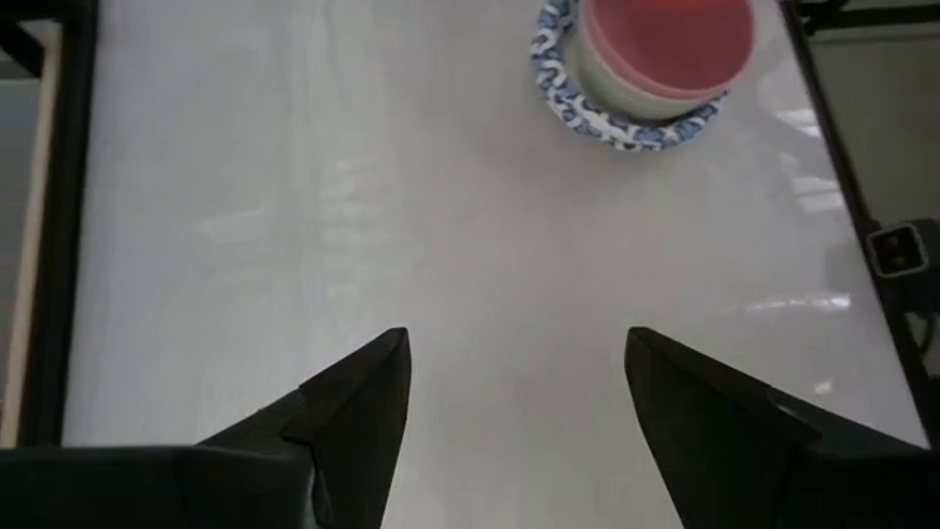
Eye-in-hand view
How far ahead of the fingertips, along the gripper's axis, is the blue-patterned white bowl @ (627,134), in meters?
Close to 0.329 meters.
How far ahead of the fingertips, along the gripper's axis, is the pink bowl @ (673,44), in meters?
Close to 0.333 meters.
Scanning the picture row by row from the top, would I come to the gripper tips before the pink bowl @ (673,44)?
No.
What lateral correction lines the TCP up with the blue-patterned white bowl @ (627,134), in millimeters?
It comes to 121 millimeters right.
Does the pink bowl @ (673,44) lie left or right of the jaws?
Going by the photo, right.
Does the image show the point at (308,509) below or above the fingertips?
In the image, the point at (308,509) is below the fingertips.
